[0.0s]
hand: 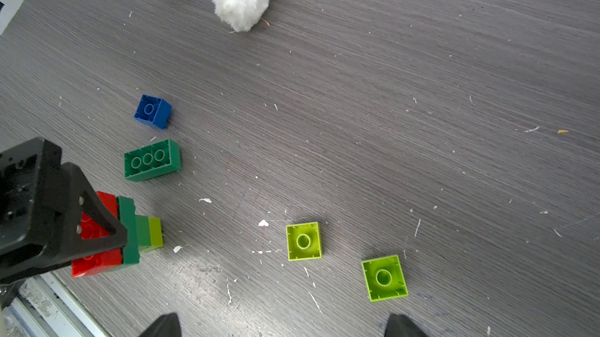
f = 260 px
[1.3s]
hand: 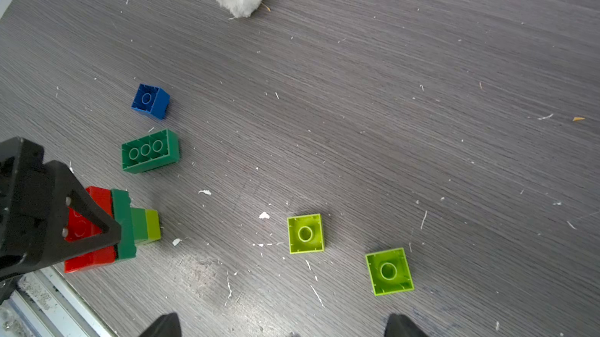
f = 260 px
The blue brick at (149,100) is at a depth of 31 cm.
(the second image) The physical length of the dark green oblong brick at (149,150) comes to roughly 7 cm.
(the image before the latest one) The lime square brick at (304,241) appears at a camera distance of 25 cm.
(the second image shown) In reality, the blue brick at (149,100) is 4 cm wide.
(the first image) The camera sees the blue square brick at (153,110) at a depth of 32 cm.
